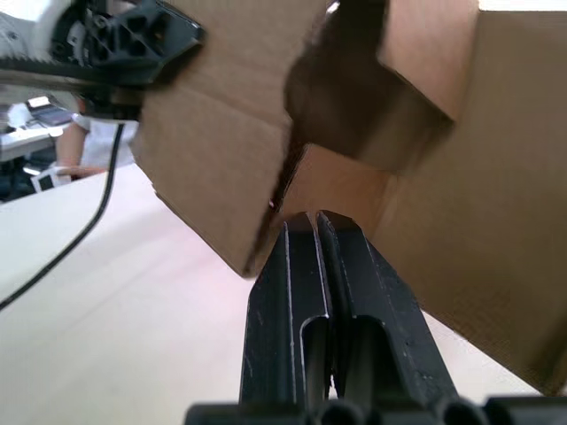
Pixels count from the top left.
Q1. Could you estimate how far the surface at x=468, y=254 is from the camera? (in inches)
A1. 4.0 inches

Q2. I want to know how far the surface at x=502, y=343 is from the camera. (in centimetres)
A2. 9.3 centimetres

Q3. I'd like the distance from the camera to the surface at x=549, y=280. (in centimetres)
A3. 8.7 centimetres

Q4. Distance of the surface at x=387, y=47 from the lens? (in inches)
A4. 3.1 inches

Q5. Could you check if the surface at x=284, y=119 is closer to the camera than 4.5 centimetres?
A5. no

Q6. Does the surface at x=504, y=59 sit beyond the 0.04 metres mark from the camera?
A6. yes

